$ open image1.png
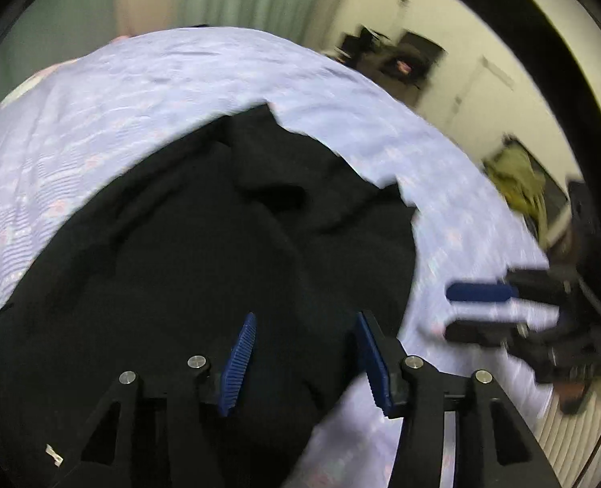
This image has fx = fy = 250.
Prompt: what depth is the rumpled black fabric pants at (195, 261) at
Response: About 15.2 centimeters from the camera.

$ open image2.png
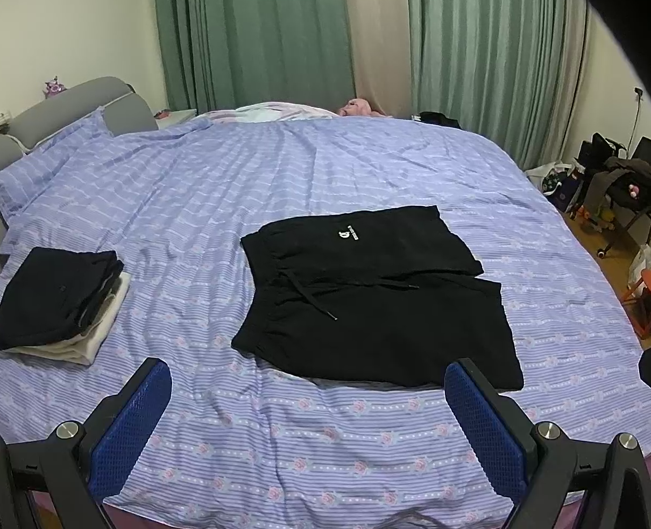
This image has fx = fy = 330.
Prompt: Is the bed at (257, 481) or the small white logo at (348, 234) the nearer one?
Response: I'd say the bed.

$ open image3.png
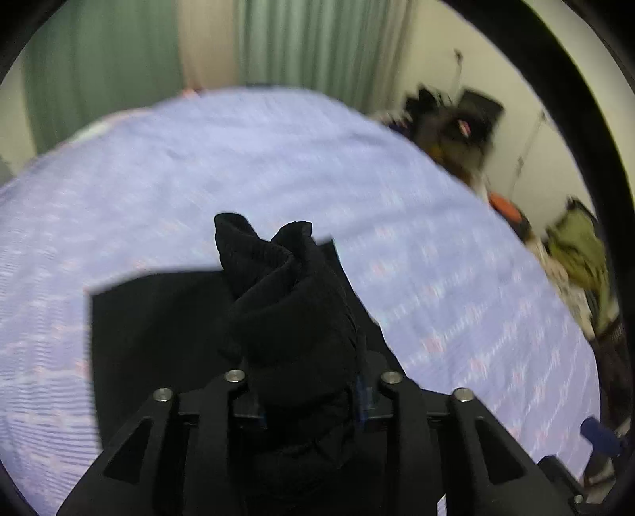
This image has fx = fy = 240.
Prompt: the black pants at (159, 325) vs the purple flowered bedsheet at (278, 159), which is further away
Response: The purple flowered bedsheet, by depth.

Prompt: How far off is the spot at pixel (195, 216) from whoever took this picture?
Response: Looks like 30.0 centimeters.

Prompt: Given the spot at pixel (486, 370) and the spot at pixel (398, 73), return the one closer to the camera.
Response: It looks like the spot at pixel (486, 370) is nearer.

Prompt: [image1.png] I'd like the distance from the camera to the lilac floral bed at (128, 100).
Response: I'd say 26.6 centimeters.

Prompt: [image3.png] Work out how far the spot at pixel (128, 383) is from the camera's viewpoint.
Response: The depth is 14.2 centimeters.

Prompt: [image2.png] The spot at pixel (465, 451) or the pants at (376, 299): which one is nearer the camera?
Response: The spot at pixel (465, 451), I think.

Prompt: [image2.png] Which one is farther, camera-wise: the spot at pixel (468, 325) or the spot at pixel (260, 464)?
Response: The spot at pixel (468, 325) is farther.

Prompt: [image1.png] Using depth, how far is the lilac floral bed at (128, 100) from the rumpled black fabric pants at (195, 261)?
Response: Looks like 32.8 centimeters.

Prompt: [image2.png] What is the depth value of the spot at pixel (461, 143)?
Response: 141.0 centimeters from the camera.

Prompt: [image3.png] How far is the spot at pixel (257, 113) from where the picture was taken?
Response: Somewhere near 62.7 centimeters.

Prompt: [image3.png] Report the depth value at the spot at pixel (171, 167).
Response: It's about 37.5 centimeters away.

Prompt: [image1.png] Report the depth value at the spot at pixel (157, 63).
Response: The depth is 37.6 centimeters.

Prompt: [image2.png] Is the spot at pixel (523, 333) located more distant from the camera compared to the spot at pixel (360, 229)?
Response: No.

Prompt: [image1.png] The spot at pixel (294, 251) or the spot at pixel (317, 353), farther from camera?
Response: The more distant is the spot at pixel (294, 251).

